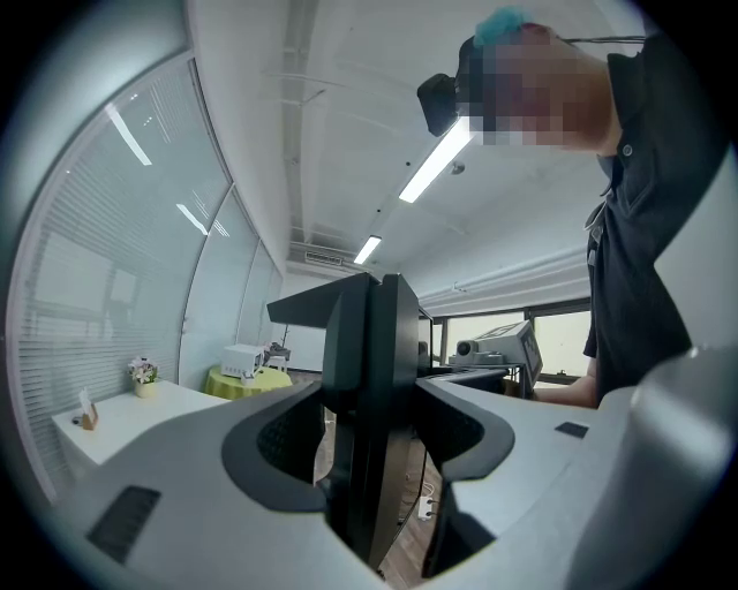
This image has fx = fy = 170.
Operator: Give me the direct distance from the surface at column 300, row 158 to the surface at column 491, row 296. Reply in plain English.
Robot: That's roughly 3.10 m.
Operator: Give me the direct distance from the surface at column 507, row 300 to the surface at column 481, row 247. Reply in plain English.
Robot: That's roughly 0.88 m.
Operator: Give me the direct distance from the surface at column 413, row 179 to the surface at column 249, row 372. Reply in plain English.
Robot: That's roughly 2.38 m.
